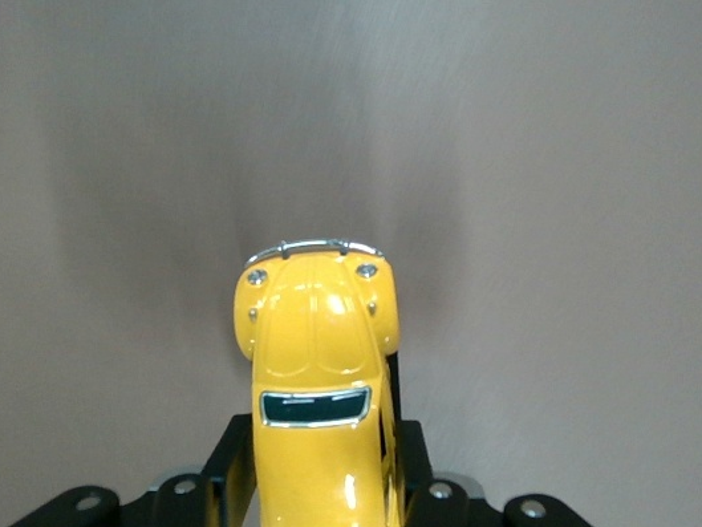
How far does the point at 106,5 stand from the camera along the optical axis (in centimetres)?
17.8

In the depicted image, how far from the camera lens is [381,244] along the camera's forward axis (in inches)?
7.30

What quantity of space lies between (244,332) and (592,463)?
144 mm

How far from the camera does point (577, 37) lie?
176 mm

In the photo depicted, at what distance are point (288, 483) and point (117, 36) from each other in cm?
15.7

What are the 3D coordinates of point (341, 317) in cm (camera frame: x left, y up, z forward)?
(0.2, -1.5, 13.8)

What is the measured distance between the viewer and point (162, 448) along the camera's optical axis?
196 mm

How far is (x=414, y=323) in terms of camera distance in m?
0.188

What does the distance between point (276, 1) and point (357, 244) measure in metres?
0.088

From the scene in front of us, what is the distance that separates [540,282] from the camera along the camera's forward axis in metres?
0.186

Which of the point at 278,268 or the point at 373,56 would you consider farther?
the point at 373,56

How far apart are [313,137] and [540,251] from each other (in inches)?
3.58

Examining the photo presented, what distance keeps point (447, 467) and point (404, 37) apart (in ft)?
0.518

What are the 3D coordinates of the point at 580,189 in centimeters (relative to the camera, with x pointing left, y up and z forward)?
(-8.2, 2.6, 18.2)

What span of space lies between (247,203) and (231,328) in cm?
4.6

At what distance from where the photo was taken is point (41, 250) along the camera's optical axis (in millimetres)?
188

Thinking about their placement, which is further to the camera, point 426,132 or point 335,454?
point 426,132

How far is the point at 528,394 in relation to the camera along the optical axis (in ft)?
0.626

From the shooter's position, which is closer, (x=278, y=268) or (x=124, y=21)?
(x=278, y=268)

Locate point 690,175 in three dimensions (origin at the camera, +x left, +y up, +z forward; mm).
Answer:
(-121, 31, 181)

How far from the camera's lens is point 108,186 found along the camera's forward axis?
0.185m
